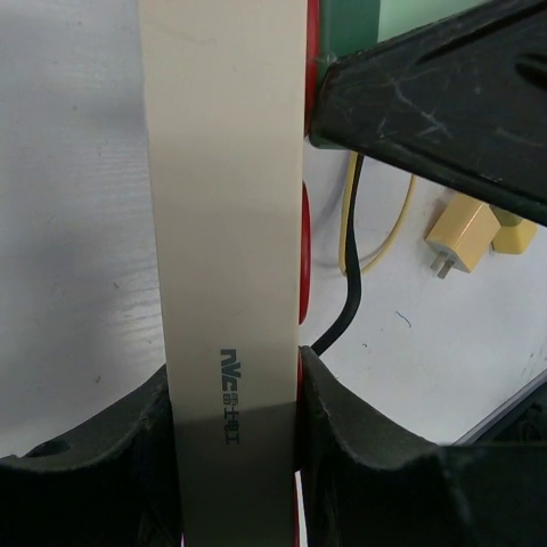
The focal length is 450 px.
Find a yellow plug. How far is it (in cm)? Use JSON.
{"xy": [466, 228], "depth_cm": 30.9}
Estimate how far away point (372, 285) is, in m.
0.294
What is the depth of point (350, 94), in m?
0.077
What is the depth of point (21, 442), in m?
0.169
